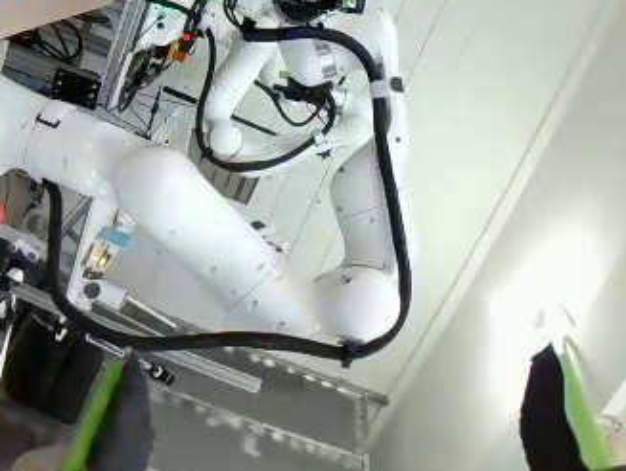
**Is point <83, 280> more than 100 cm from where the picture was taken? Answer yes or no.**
Yes

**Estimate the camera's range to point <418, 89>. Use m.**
~3.692 m

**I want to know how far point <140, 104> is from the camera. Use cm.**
~233.5 cm

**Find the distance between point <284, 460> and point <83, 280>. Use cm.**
~198.2 cm

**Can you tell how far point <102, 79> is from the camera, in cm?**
~195.9 cm

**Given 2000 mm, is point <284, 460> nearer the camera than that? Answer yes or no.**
No

